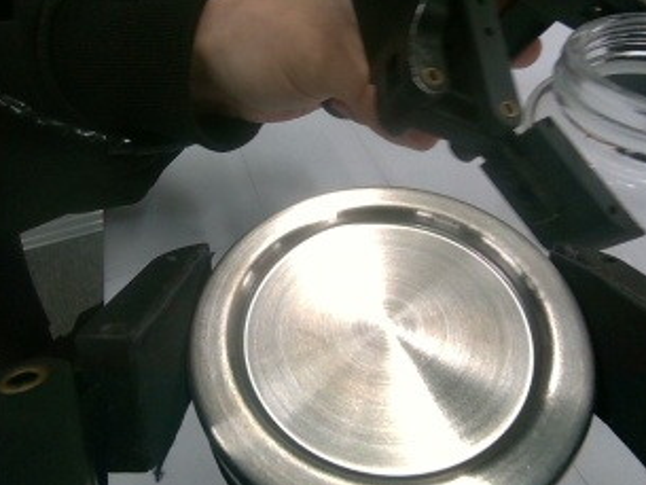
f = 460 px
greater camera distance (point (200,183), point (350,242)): point (200,183)
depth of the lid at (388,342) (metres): 0.073
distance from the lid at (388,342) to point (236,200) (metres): 0.272
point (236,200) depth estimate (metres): 0.332
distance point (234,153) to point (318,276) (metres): 0.305
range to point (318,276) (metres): 0.081
